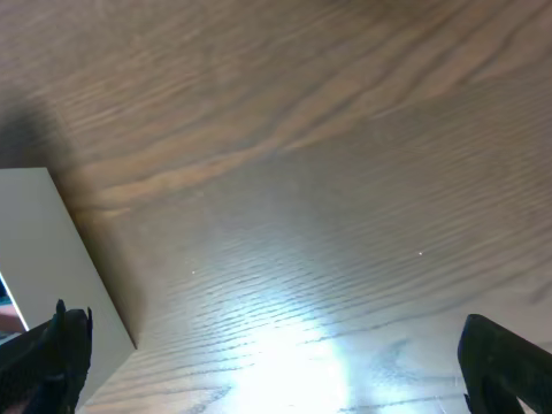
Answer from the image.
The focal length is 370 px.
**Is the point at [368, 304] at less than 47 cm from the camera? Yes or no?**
Yes

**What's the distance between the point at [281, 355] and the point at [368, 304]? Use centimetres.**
About 9.0 cm

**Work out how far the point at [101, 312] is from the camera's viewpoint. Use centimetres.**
About 32.3 cm

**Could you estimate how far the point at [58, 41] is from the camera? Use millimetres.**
About 318 mm

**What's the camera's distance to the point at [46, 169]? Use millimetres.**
About 334 mm

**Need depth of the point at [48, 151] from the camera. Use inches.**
About 13.1 in

